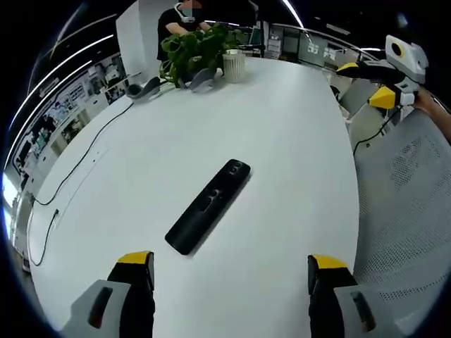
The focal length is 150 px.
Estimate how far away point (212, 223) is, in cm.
17.8
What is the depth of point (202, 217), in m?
0.174
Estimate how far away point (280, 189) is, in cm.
20.7
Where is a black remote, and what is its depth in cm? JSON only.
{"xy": [188, 230], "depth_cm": 16.4}
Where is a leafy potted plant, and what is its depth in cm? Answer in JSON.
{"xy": [190, 61], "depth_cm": 40.3}
